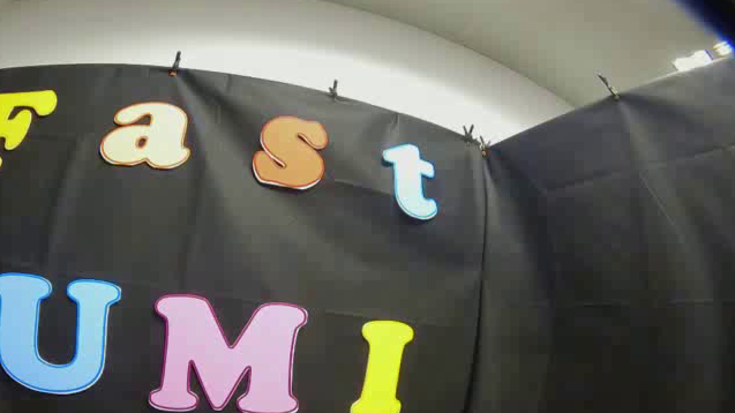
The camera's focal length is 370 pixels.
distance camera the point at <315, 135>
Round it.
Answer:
96 cm
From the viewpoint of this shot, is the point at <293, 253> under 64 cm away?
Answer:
nope
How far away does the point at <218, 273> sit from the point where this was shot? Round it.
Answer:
72 cm
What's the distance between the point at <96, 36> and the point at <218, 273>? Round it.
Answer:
99 cm
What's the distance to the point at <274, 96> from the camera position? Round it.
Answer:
96 cm
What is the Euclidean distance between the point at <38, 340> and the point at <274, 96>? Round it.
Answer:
91 cm
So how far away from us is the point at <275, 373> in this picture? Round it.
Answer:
70 cm
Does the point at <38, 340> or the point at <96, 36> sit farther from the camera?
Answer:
the point at <96, 36>
